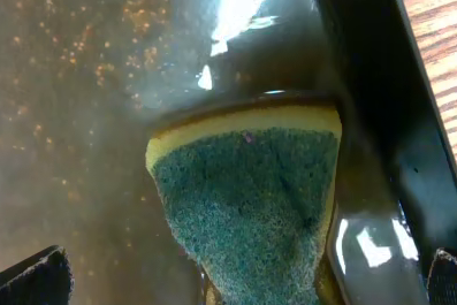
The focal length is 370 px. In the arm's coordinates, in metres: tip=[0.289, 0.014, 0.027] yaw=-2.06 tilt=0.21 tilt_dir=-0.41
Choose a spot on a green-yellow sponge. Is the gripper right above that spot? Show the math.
Green-yellow sponge: pixel (248, 195)
Going straight down, the gripper lands at: (248, 266)
Error right in the picture ≈ -0.001 m
Error up in the picture ≈ 0.019 m
Picture right, in the arm's axes = (cos(yaw), sin(yaw)) = (cos(-2.06), sin(-2.06)) = (-0.470, -0.883)
Picture up, in the arm's axes = (-sin(yaw), cos(yaw)) = (0.883, -0.470)
Move = error right * picture right + error up * picture up = -0.001 * (-0.470, -0.883) + 0.019 * (0.883, -0.470) = (0.017, -0.008) m
Goal = tip + move = (0.289, 0.014) + (0.017, -0.008) = (0.306, 0.006) m
Distance to move = sqrt(0.017^2 + (-0.008)^2) = 0.019 m
Lined up (within 0.02 m)? 0.019 < 0.02, so yes
